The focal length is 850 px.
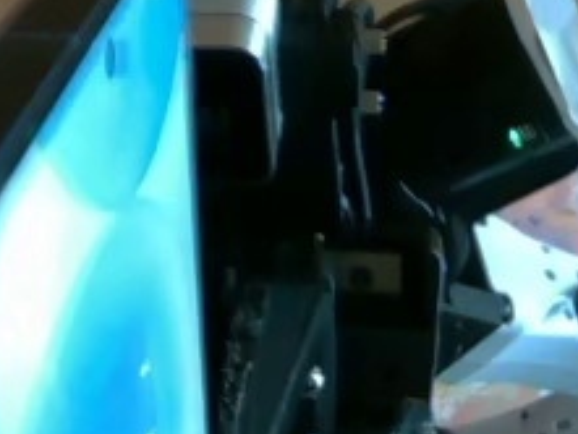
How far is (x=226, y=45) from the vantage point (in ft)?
0.534

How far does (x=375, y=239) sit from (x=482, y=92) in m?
0.068

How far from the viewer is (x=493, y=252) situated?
0.351 metres

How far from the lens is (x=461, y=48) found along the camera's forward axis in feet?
0.820

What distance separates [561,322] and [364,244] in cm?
17.4

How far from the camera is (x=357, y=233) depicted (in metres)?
0.213

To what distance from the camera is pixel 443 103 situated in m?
0.253

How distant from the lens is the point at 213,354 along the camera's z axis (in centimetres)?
17.7

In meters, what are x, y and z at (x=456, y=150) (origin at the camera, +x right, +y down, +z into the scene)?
(0.050, -0.020, 0.257)

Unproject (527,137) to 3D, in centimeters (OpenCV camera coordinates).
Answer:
(7.0, -2.4, 25.6)

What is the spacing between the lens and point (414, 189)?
26.3 centimetres

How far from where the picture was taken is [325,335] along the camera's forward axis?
0.202 m

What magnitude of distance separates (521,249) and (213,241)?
20.3 cm

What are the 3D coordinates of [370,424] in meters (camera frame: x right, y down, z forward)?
(0.020, 0.052, 0.221)

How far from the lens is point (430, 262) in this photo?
21.3 cm
